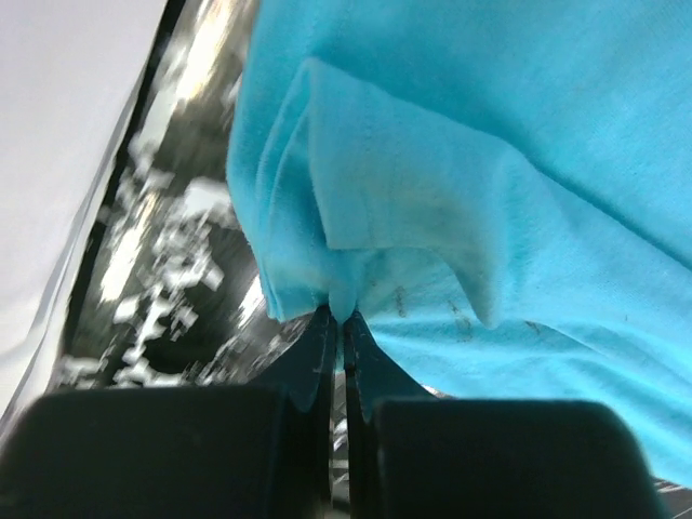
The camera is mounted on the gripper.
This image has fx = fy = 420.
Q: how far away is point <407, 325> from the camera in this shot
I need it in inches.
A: It's about 6.0 inches away.
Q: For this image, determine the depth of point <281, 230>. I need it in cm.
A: Depth: 12.5 centimetres.
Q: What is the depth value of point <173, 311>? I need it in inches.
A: 6.3 inches from the camera.
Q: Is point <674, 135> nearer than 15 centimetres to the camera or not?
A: Yes.
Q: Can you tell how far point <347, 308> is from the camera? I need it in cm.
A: Close to 14.0 centimetres.
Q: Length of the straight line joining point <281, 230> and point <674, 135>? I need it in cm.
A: 10.9 centimetres or so.
